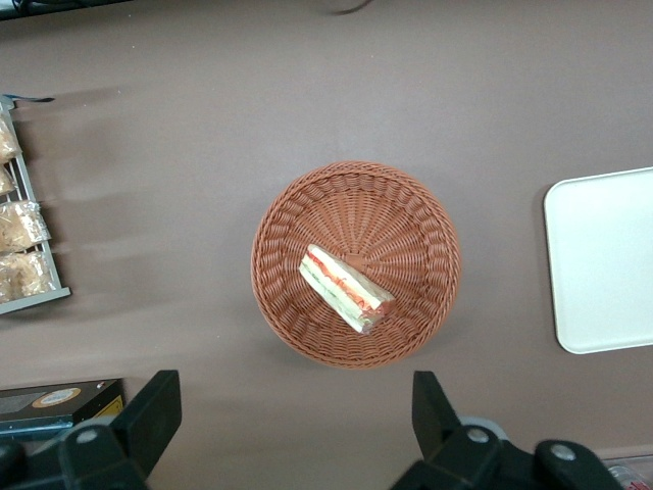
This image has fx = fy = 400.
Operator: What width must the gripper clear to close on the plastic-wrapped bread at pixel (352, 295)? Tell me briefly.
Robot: Close to 2.3 inches.
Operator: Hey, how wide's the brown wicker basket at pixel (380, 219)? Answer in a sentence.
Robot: That'd be about 11.4 inches.
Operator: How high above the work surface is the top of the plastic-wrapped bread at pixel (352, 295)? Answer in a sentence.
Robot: It reaches 4.8 inches.
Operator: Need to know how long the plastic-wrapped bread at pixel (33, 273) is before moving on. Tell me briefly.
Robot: Somewhere around 2.5 inches.
